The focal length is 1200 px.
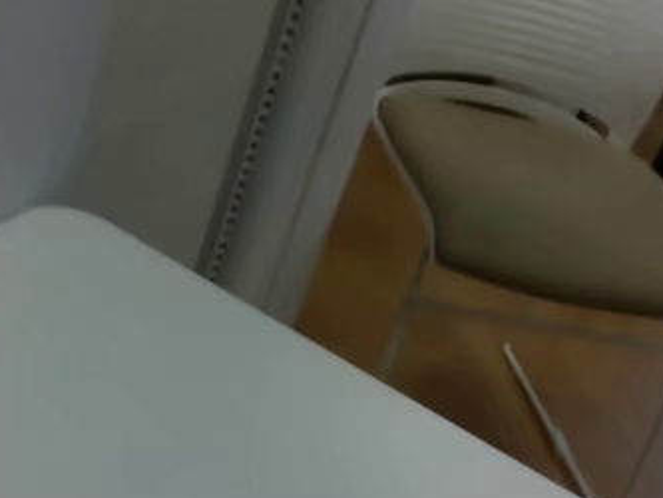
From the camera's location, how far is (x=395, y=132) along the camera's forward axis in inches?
47.55

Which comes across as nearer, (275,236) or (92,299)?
(92,299)

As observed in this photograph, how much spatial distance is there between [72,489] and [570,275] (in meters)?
0.76

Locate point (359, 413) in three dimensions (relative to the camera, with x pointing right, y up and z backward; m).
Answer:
(0.011, -0.066, -0.481)

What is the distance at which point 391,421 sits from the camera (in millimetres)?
484

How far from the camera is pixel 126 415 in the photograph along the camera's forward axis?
1.418ft

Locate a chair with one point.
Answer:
[550, 178]

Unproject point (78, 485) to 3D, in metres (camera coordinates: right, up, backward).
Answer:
(-0.085, -0.079, -0.397)

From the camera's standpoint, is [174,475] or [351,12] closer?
[174,475]

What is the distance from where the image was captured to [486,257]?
1072 mm

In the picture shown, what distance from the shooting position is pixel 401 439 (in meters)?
0.48

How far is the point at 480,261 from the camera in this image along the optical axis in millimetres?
1074

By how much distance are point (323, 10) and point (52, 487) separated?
0.37 meters

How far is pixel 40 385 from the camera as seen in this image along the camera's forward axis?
1.421 ft

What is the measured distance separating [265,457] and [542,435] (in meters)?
1.20

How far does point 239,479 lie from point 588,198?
0.86m

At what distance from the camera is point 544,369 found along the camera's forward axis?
5.701 feet
